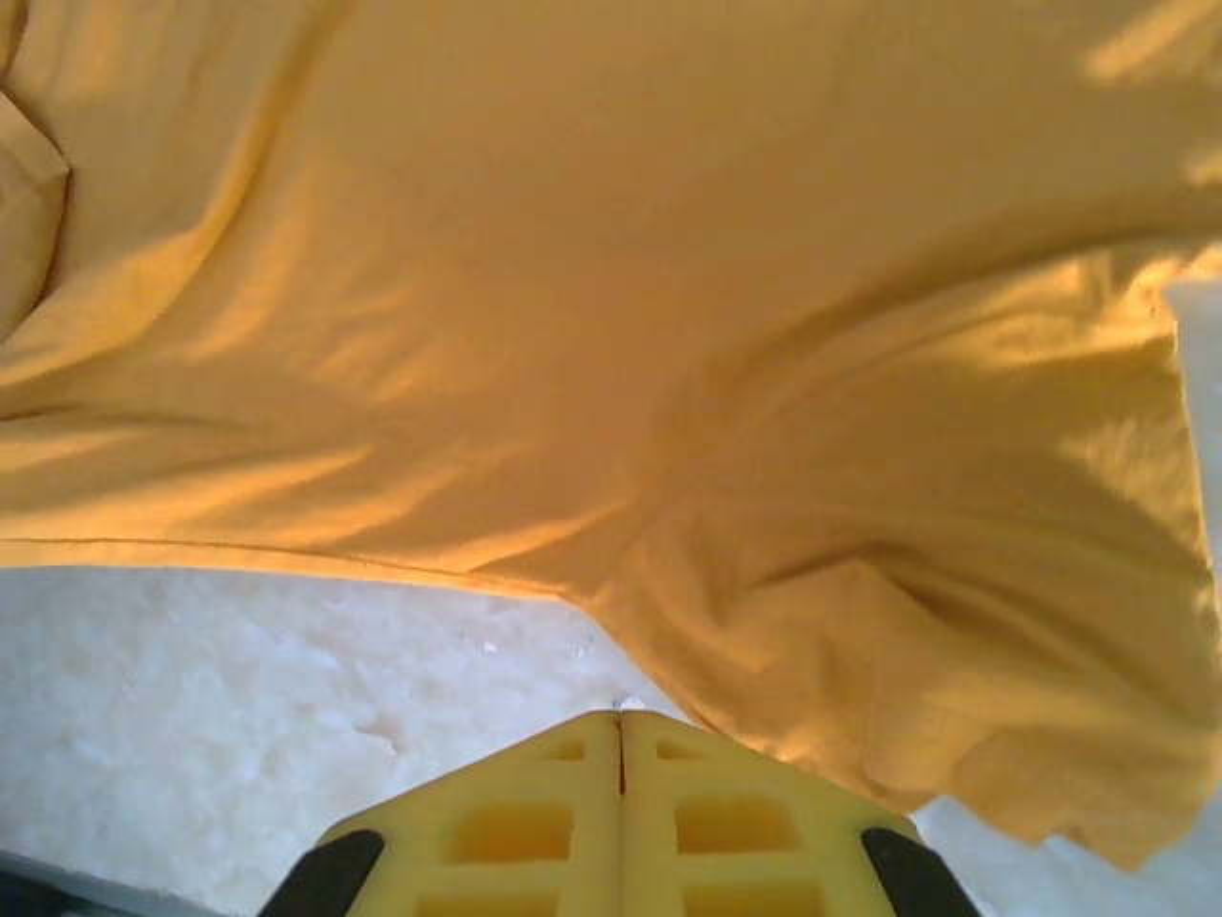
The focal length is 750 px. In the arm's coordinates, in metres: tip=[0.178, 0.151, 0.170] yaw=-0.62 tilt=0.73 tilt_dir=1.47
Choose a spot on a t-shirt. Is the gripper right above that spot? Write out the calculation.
T-shirt: at (669, 289)
Spot straight below the gripper: (816, 654)
Gap right in the picture ≈ -0.046 m
Gap up in the picture ≈ 0.128 m
Picture right, in the arm's axes = (cos(yaw), sin(yaw)) = (cos(-0.62), sin(-0.62)) = (0.814, -0.581)
Picture up, in the arm's axes = (-sin(yaw), cos(yaw)) = (0.581, 0.814)
Move = gap right · picture right + gap up · picture up = -0.046 · (0.814, -0.581) + 0.128 · (0.581, 0.814) = (0.037, 0.131) m
New position = tip + move = (0.178, 0.151) + (0.037, 0.131) = (0.215, 0.282) m
Length of the move = √(0.037² + 0.131²) = 0.136 m
Lined up (within 0.02 m)? 0.136 ≥ 0.02, so no
